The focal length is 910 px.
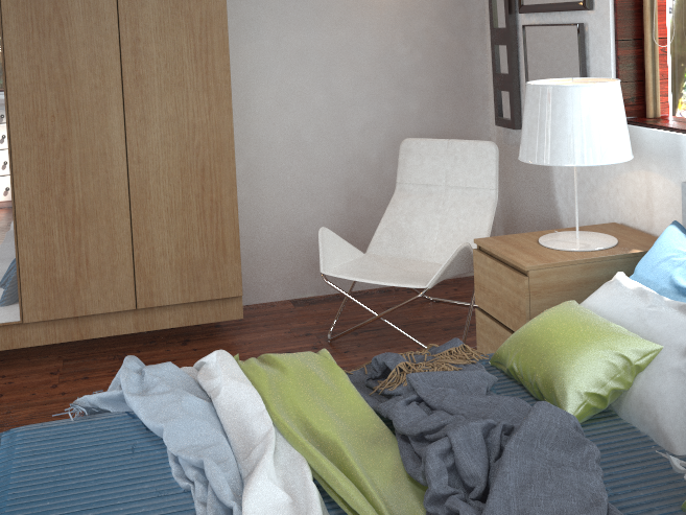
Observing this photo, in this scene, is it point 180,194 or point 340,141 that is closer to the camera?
point 180,194

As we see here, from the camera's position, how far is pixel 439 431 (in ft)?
7.08

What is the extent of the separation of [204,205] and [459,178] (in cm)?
114

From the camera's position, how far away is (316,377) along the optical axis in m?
2.60

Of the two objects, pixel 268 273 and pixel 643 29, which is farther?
pixel 268 273

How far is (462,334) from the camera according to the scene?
4030 mm

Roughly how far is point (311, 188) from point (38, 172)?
1405 millimetres

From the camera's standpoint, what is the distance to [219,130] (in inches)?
148

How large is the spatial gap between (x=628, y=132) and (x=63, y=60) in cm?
216

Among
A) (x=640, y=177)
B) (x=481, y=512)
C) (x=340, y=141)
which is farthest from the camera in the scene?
(x=340, y=141)

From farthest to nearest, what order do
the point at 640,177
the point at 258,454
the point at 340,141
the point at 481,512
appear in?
the point at 340,141
the point at 640,177
the point at 258,454
the point at 481,512

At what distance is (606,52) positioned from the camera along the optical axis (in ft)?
11.6

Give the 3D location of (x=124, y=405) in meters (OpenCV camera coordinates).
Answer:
(-0.61, 0.41, 2.69)

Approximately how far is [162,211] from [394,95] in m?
1.40

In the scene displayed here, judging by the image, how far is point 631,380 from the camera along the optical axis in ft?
7.99

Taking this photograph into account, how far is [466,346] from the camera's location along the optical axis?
279 centimetres

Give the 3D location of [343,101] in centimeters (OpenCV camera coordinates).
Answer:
(0, -77, 447)

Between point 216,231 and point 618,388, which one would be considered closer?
point 618,388

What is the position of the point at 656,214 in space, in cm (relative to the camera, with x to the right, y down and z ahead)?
(116, -16, 341)

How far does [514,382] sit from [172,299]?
5.44 feet

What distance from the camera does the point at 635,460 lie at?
2259 mm

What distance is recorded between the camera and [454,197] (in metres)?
4.11

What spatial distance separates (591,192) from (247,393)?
1950 mm
